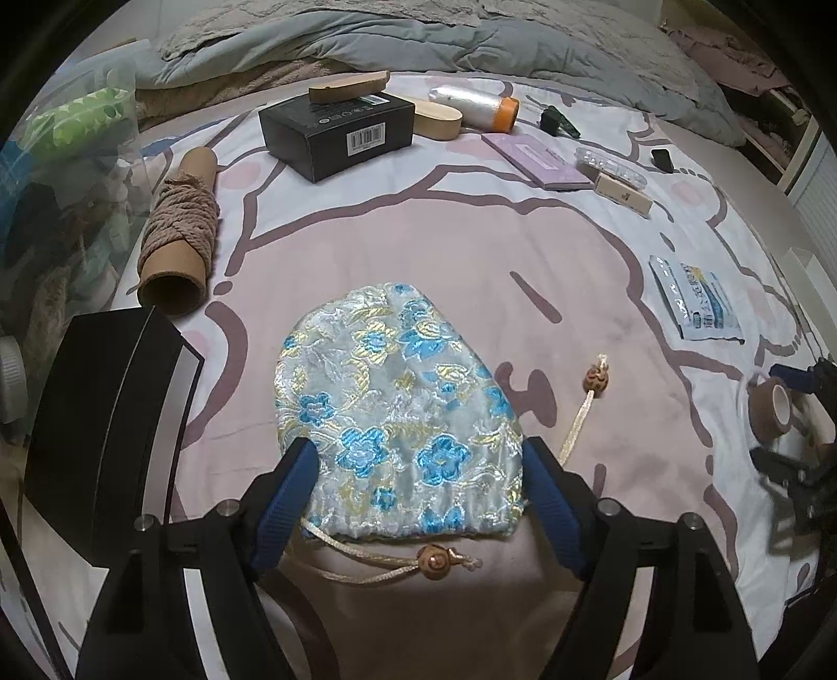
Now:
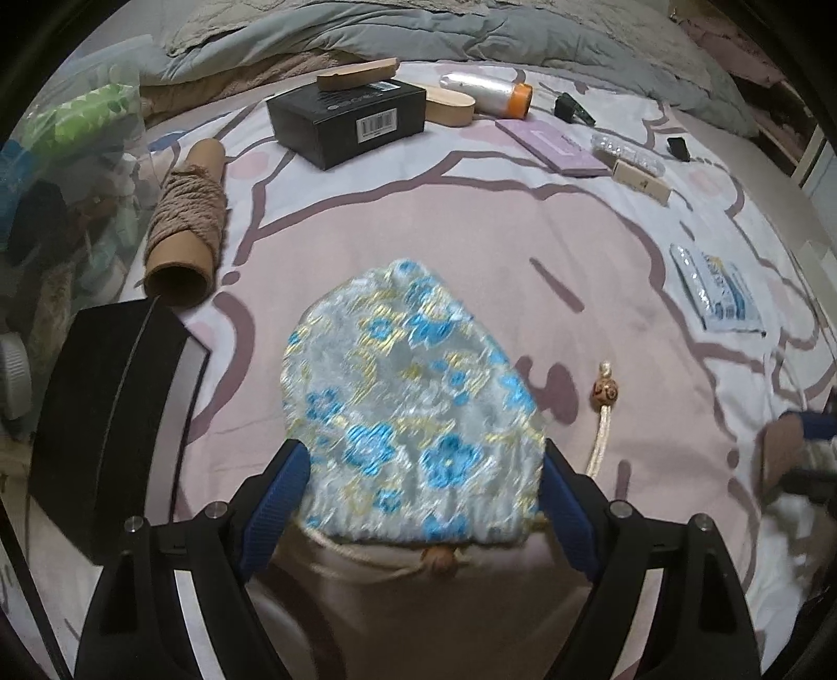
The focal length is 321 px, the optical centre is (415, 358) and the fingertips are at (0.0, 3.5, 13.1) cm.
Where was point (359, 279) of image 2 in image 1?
[355, 294]
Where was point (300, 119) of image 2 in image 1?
[292, 131]
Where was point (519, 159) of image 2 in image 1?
[503, 174]
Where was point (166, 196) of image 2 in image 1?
[160, 205]
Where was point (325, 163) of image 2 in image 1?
[315, 176]
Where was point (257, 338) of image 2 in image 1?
[249, 347]
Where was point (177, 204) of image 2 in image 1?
[171, 213]
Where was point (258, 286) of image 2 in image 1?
[249, 297]
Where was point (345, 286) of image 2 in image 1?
[341, 300]
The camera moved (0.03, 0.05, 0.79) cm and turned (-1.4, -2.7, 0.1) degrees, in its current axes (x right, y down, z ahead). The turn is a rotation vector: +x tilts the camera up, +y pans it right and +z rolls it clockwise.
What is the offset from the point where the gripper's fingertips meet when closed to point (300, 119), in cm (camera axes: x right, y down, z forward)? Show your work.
Same point in image 1: (292, 131)
Lens distortion: too large to triangulate
Depth ≈ 17.3 cm
Right of the camera ≈ -8.3 cm
Down from the camera ≈ -17.3 cm
From the fingertips = (right, down, depth) - fingertips = (-8.3, -17.3, 17.3) - (0.0, 3.5, 13.1) = (-8.3, -20.8, 4.2) cm
Between the fingers? no
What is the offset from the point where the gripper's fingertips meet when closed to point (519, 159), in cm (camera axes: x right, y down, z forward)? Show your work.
Same point in image 1: (503, 174)
Lens distortion: too large to triangulate
Depth ≈ 20.1 cm
Right of the camera ≈ 7.9 cm
Down from the camera ≈ -15.1 cm
From the fingertips = (right, down, depth) - fingertips = (7.9, -15.1, 20.1) - (0.0, 3.5, 13.1) = (7.9, -18.6, 7.0) cm
Between the fingers? no
